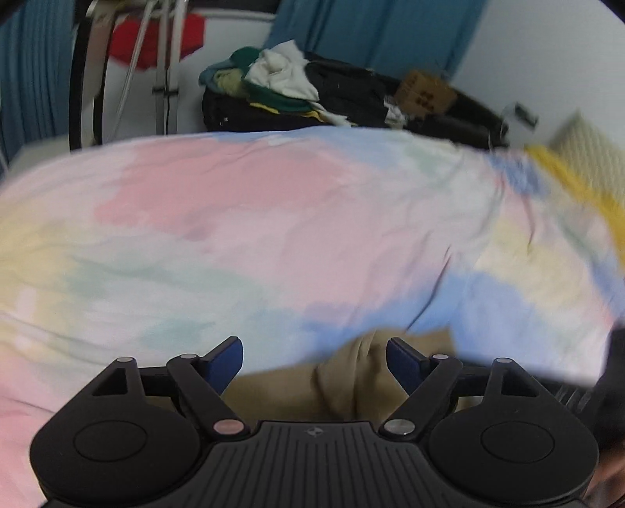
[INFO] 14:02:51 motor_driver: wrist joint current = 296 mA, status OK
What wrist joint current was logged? 296 mA
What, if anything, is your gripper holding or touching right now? Possibly a brown cloth
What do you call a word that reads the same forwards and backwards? A palindrome
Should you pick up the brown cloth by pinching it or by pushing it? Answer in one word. Pinching
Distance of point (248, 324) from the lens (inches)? roughly 10.4 in
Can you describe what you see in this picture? A black gripper is at a brown cloth on a bed with a pastel, multicoloured sheet, with a pile of clothes, blue curtains and a metal-framed object behind it.
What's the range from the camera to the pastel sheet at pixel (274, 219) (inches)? roughly 14.4 in
